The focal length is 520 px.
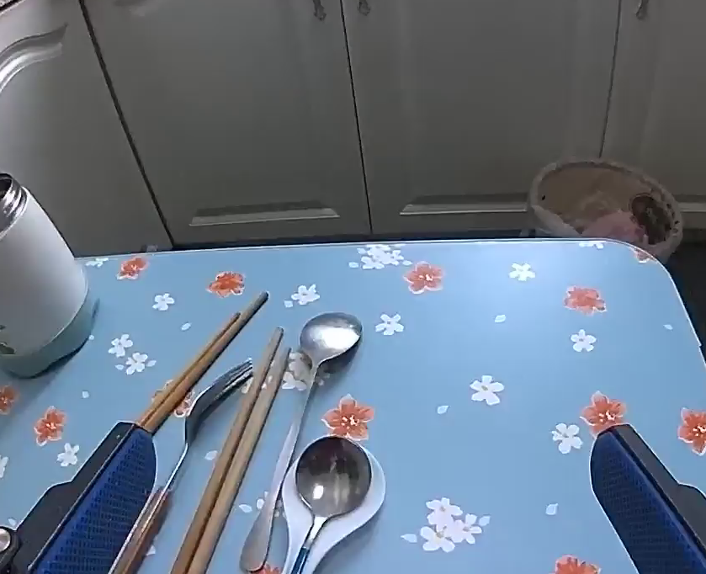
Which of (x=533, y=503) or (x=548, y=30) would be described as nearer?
(x=533, y=503)

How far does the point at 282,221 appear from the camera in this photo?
1084mm

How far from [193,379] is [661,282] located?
341mm

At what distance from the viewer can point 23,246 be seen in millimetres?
304

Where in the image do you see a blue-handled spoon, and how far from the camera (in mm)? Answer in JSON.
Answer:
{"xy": [310, 536], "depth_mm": 238}

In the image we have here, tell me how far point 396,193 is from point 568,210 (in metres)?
0.336

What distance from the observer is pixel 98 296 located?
1.321ft

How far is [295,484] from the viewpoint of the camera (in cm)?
25.5

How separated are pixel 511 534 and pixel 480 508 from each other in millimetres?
22

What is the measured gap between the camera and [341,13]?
750mm

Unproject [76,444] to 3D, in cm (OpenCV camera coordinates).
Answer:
(-18.5, 10.6, 30.2)

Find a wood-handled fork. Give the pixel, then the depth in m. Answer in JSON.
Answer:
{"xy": [184, 443], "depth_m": 0.297}

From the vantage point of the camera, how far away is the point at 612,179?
864 mm

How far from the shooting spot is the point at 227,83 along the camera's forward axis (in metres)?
0.856

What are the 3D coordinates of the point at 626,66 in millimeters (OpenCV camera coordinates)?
(471, -381, 751)

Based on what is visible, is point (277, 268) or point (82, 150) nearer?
point (277, 268)

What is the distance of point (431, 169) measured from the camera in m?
0.961

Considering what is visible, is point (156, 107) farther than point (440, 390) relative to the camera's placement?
Yes

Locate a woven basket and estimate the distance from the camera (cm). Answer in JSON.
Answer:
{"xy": [609, 204], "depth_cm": 87.4}

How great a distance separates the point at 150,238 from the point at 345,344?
0.860 meters

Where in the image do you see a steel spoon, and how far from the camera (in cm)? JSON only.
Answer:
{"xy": [331, 337], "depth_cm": 33.3}
